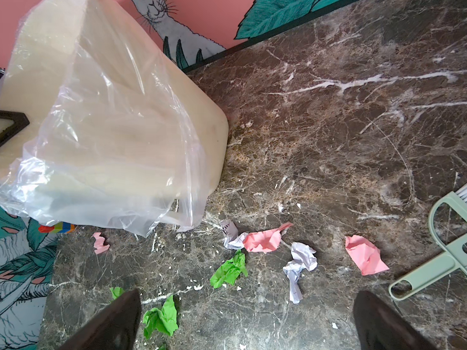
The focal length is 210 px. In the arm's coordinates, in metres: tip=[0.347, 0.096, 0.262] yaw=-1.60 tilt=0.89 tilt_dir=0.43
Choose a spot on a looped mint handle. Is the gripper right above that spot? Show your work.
Looped mint handle: at (453, 259)
Where the gripper would land: (327, 267)
Error right in the image: about 0.138 m
Error up in the image: about 0.010 m
Image right, in the arm's axes = (cos(yaw), sin(yaw)) = (cos(-1.60), sin(-1.60)) = (-0.029, -1.000)
Image up, in the arm's axes = (-sin(yaw), cos(yaw)) = (1.000, -0.029)
Move = error right * image right + error up * image up = 0.138 * (-0.029, -1.000) + 0.010 * (1.000, -0.029) = (0.006, -0.138) m
Target = tip + move = (0.347, 0.096) + (0.006, -0.138) = (0.353, -0.042) m
Length of the move = sqrt(0.006^2 + (-0.138)^2) = 0.138 m
Lined up (within 0.02 m)? 0.138 >= 0.02, so no
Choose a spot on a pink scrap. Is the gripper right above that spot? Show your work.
Pink scrap: at (261, 241)
Where the gripper would land: (327, 267)
Error right in the image: about -0.096 m
Error up in the image: about 0.034 m
Image right, in the arm's axes = (cos(yaw), sin(yaw)) = (cos(-1.60), sin(-1.60)) = (-0.029, -1.000)
Image up, in the arm's axes = (-sin(yaw), cos(yaw)) = (1.000, -0.029)
Move = error right * image right + error up * image up = -0.096 * (-0.029, -1.000) + 0.034 * (1.000, -0.029) = (0.037, 0.095) m
Target = tip + move = (0.347, 0.096) + (0.037, 0.095) = (0.384, 0.191) m
Length of the move = sqrt(0.037^2 + 0.095^2) = 0.102 m
Lined up (within 0.02 m)? 0.102 >= 0.02, so no
